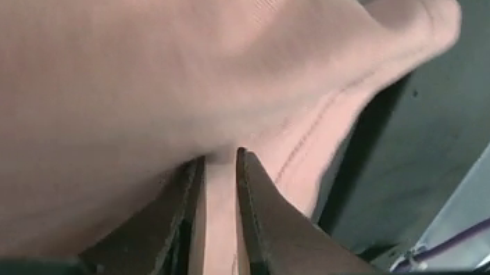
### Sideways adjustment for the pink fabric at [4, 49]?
3.5 cm left.

